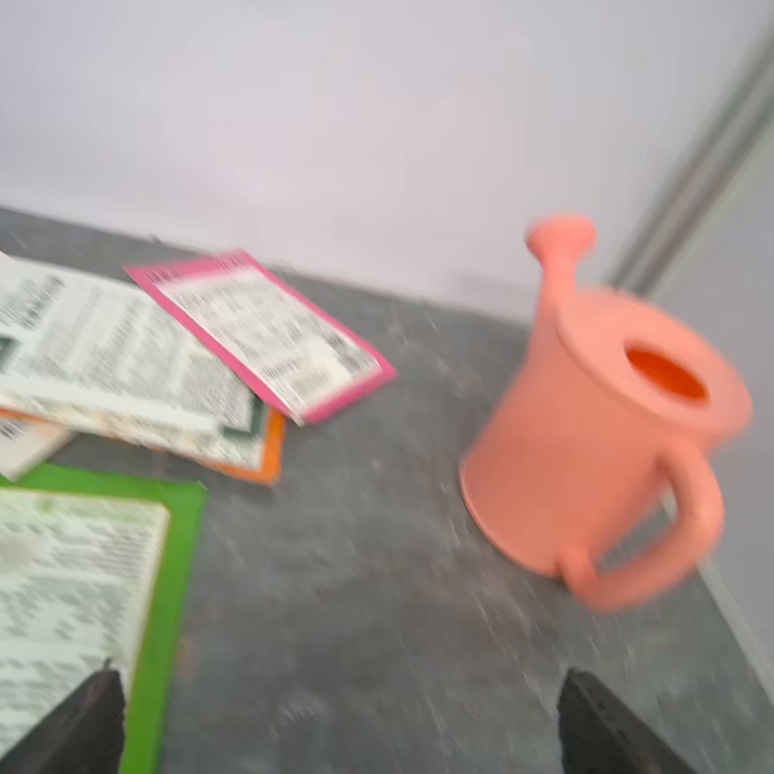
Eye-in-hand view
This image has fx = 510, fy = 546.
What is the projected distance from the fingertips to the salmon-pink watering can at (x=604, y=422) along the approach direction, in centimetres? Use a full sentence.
In the pointing direction, the distance still to close between the jaws and the salmon-pink watering can at (x=604, y=422) is 14.3 cm.
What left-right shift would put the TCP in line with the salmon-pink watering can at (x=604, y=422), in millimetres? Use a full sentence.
The left/right gap between the gripper fingers and the salmon-pink watering can at (x=604, y=422) measures 120 mm right.
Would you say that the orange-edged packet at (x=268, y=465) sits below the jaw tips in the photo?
No.
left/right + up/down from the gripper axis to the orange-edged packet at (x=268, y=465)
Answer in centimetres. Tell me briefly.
Move the gripper 3.9 cm left and 6.3 cm down.
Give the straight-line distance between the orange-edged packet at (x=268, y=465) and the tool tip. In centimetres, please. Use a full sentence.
From the end effector fingertips to the orange-edged packet at (x=268, y=465) it is 19.5 cm.
